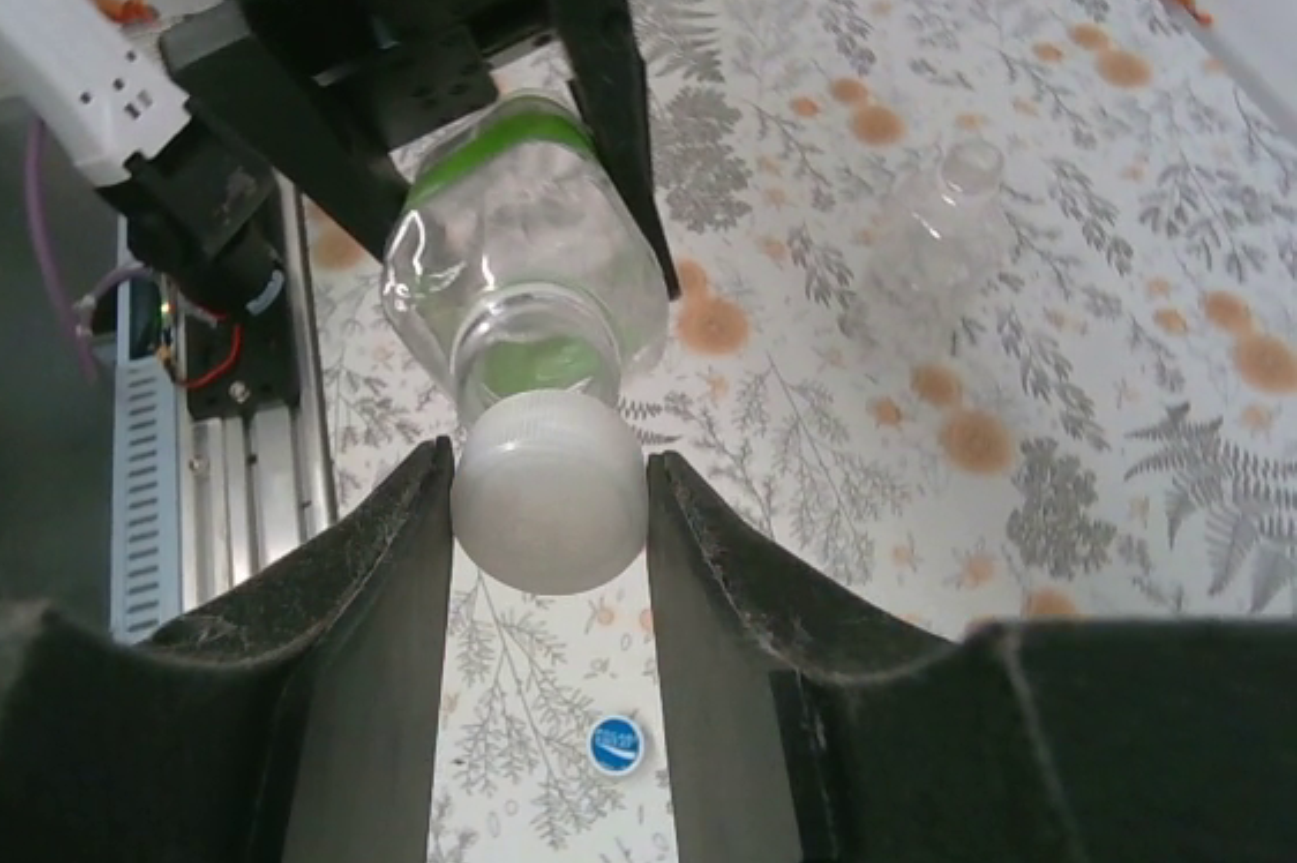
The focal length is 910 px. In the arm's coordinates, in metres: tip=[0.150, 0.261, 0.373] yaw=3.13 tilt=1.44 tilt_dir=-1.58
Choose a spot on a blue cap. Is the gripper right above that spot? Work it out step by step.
Blue cap: at (617, 741)
Where the gripper would land: (552, 468)
Gap right in the image ≈ 0.014 m
Gap up in the image ≈ 0.016 m (measured parallel to the ground, though from here the point appears below the landing spot)
Image right, in the arm's axes = (cos(yaw), sin(yaw)) = (cos(3.13), sin(3.13)) = (-1.000, 0.012)
Image up, in the arm's axes = (-sin(yaw), cos(yaw)) = (-0.012, -1.000)
Move = gap right * image right + gap up * image up = 0.014 * (-1.000, 0.012) + 0.016 * (-0.012, -1.000) = (-0.014, -0.016) m
New position = tip + move = (0.150, 0.261) + (-0.014, -0.016) = (0.136, 0.245) m
Length of the move = sqrt((-0.014)^2 + (-0.016)^2) = 0.021 m
Lined up (within 0.02 m)? 0.021 >= 0.02, so no
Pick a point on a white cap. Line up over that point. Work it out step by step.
White cap: at (550, 471)
Where the gripper would land: (552, 468)
Gap right in the image ≈ 0.000 m
Gap up in the image ≈ -0.004 m
Image right, in the arm's axes = (cos(yaw), sin(yaw)) = (cos(3.13), sin(3.13)) = (-1.000, 0.012)
Image up, in the arm's axes = (-sin(yaw), cos(yaw)) = (-0.012, -1.000)
Move = gap right * image right + gap up * image up = 0.000 * (-1.000, 0.012) + (-0.004) * (-0.012, -1.000) = (0.000, 0.004) m
New position = tip + move = (0.150, 0.261) + (0.000, 0.004) = (0.150, 0.265) m
Length of the move = sqrt(0.000^2 + 0.004^2) = 0.004 m
Lined up before moving (within 0.02 m)? 0.004 < 0.02, so yes
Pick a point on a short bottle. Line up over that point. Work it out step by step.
Short bottle: at (525, 287)
Where the gripper would land: (552, 468)
Gap right in the image ≈ -0.006 m
Gap up in the image ≈ 0.041 m
Image right, in the arm's axes = (cos(yaw), sin(yaw)) = (cos(3.13), sin(3.13)) = (-1.000, 0.012)
Image up, in the arm's axes = (-sin(yaw), cos(yaw)) = (-0.012, -1.000)
Move = gap right * image right + gap up * image up = -0.006 * (-1.000, 0.012) + 0.041 * (-0.012, -1.000) = (0.006, -0.041) m
New position = tip + move = (0.150, 0.261) + (0.006, -0.041) = (0.156, 0.220) m
Length of the move = sqrt(0.006^2 + (-0.041)^2) = 0.041 m
Lined up before moving (within 0.02 m)? 0.041 >= 0.02, so no
